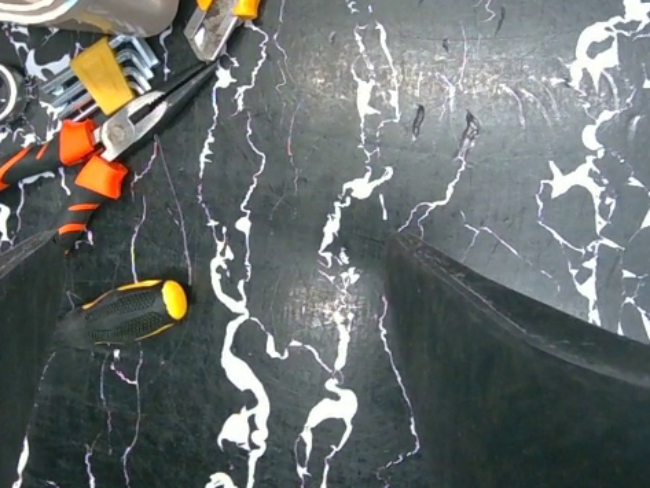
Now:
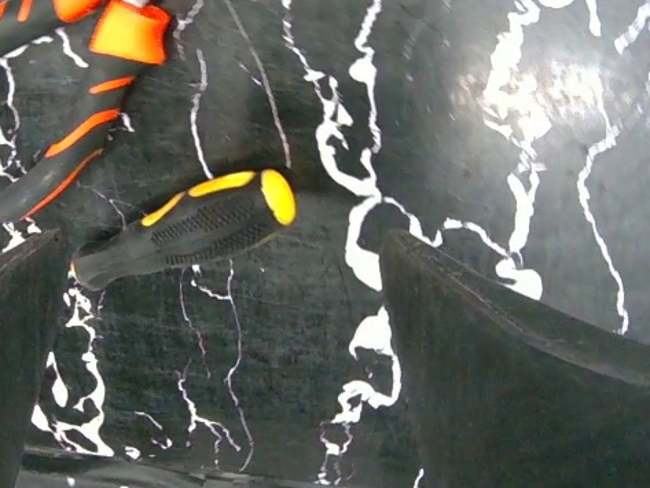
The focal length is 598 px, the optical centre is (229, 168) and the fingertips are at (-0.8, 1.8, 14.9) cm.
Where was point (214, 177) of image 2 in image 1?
[138, 282]
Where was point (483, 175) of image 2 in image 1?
[316, 309]
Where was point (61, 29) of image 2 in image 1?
[61, 169]
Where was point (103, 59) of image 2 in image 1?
[81, 190]
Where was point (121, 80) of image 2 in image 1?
[89, 205]
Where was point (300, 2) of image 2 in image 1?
[209, 175]
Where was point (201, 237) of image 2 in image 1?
[117, 317]
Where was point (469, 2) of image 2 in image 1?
[309, 189]
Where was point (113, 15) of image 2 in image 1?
[92, 163]
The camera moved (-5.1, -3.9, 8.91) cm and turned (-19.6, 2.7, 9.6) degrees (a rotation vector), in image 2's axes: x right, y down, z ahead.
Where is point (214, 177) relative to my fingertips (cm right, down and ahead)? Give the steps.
Same point in image 1: (138, 282)
Lens distortion: small
With the camera's turn undone = (138, 282) rotated by (19.6, -2.7, -9.6) degrees = (113, 92)
Disparity in x = 113 - 214 = -101 px
Pixels from centre = 113 - 229 = -116 px
Depth = (focal length × move right - pixels from centre × move ahead) / disparity = (598 × (-5.1) - (-116) × 8.91) / (-101) = (-3049.8 - (-1033.56)) / (-101) = -2016.24 / (-101) = 20.0 cm
Right of the camera = (x - centre x) × depth / focal length = (214 - 229) × 20.0 / 598 = -0.5 cm
Down from the camera = (y - centre y) × depth / focal length = (177 - 168) × 20.0 / 598 = 0.3 cm
From the fingertips = (right, down, depth) - fingertips = (-0.5, 0.3, 20.0) - (-0.8, 1.8, 14.9) = (0.3, -1.5, 5.1) cm
Between the fingers? no
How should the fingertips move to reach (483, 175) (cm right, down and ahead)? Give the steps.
Same point in image 1: (316, 309)
Lens distortion: small
With the camera's turn undone = (316, 309) rotated by (19.6, -2.7, -9.6) degrees = (291, 89)
Disparity in x = 291 - 483 = -192 px
Pixels from centre = 291 - 229 = 62 px
Depth = (focal length × move right - pixels from centre × move ahead) / disparity = (598 × (-5.1) - 62 × 8.91) / (-192) = (-3049.8 - 552.42) / (-192) = -3602.22 / (-192) = 18.8 cm
Right of the camera = (x - centre x) × depth / focal length = (483 - 229) × 18.8 / 598 = 8.0 cm
Down from the camera = (y - centre y) × depth / focal length = (175 - 168) × 18.8 / 598 = 0.2 cm
From the fingertips = (right, down, depth) - fingertips = (8.0, 0.2, 18.8) - (-0.8, 1.8, 14.9) = (8.8, -1.6, 3.9) cm
Between the fingers? no
